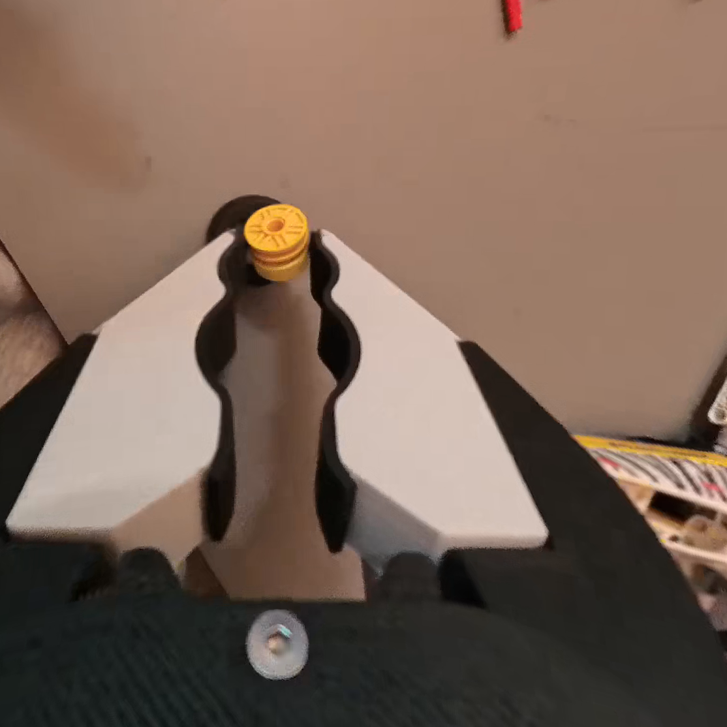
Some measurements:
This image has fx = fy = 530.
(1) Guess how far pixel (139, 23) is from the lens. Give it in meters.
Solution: approx. 0.137 m
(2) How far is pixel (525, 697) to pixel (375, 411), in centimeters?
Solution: approx. 3.8 cm
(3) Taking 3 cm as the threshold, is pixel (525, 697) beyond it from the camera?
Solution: yes
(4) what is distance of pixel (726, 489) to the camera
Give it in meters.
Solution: approx. 0.209 m
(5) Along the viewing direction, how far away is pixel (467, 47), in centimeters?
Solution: approx. 17.2 cm
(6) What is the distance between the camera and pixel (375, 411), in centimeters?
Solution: approx. 8.3 cm
